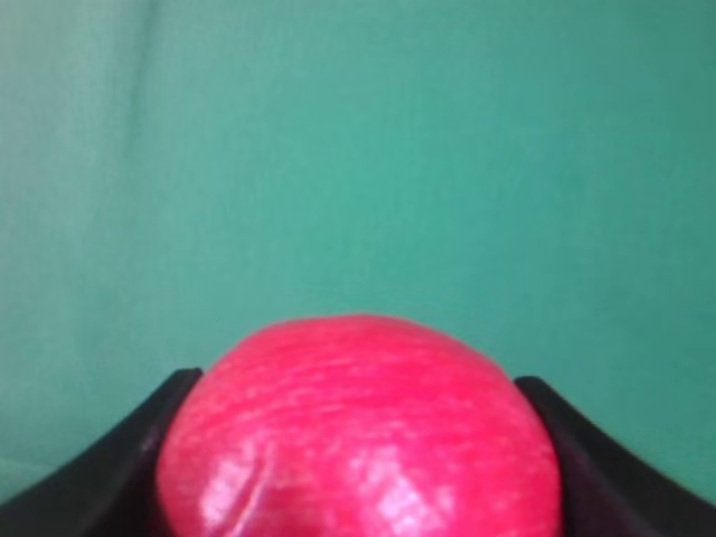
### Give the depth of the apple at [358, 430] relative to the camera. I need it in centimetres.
The apple at [358, 430] sits about 7.6 cm away.

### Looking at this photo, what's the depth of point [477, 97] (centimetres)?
Close to 16.2 cm.

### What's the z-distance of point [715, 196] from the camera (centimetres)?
Around 16.9 cm.

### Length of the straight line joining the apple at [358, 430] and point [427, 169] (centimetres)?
I get 9.8 cm.

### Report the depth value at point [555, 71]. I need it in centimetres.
16.6 cm.

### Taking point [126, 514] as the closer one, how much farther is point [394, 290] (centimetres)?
7.6 cm behind.

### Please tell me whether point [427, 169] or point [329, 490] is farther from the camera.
Point [427, 169] is the more distant one.

